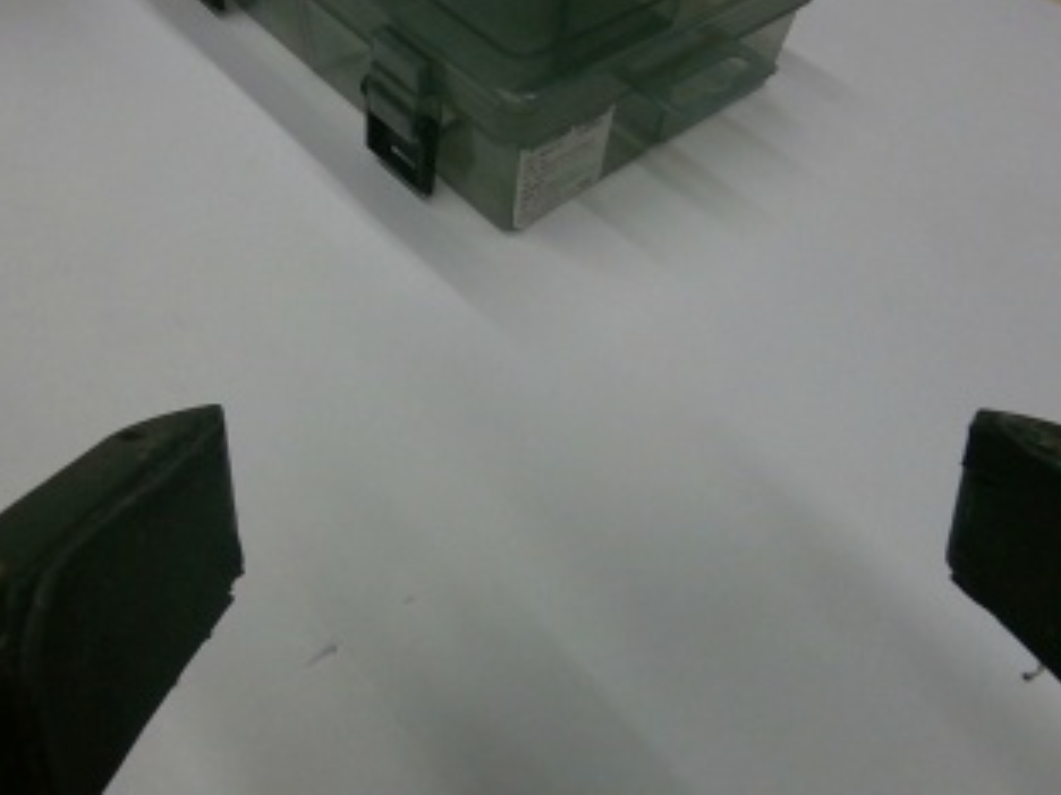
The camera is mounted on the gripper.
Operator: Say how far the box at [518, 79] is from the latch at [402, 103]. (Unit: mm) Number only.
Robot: 35
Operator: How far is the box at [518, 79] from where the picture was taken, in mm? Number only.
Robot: 175
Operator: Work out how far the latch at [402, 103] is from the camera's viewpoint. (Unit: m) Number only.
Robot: 0.193
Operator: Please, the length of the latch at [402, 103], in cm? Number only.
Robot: 4.1
